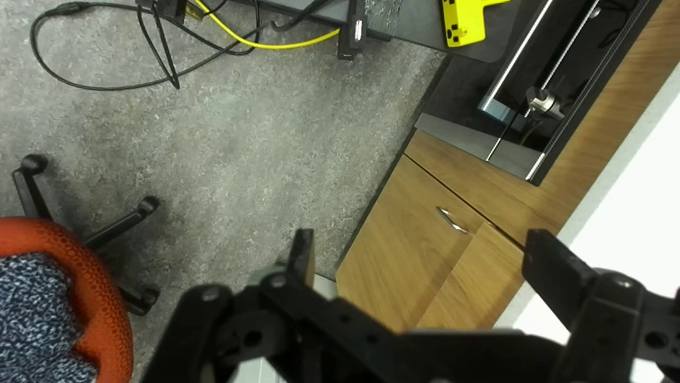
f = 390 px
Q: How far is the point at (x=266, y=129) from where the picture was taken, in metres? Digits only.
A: 1.3
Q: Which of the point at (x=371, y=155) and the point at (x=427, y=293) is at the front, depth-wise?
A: point at (x=427, y=293)
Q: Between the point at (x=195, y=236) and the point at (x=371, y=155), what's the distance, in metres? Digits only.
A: 0.7
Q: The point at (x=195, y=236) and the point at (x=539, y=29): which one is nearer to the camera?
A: point at (x=539, y=29)
